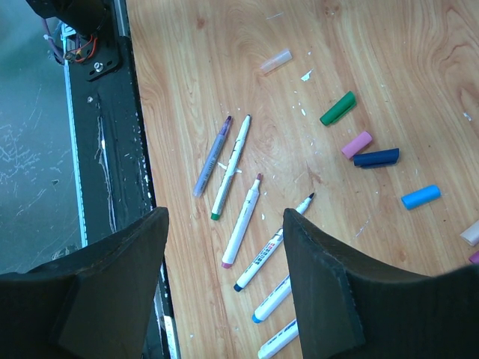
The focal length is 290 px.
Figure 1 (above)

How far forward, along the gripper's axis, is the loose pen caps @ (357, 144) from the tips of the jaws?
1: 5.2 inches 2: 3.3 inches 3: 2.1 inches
1: 5.2 inches
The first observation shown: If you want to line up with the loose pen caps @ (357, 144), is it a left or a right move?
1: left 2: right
2: right
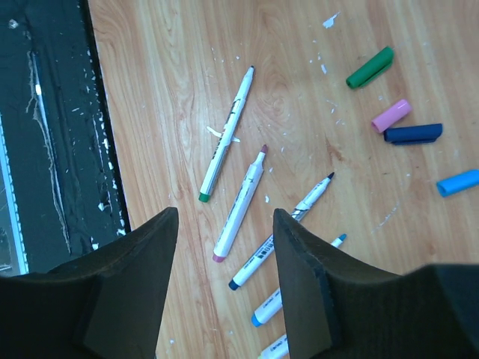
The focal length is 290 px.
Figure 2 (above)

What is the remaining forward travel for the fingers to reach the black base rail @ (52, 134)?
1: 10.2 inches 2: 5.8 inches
2: 5.8 inches
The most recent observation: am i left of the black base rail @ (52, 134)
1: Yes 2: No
2: No
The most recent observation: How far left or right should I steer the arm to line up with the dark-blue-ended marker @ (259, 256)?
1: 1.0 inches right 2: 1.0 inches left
1: 1.0 inches right
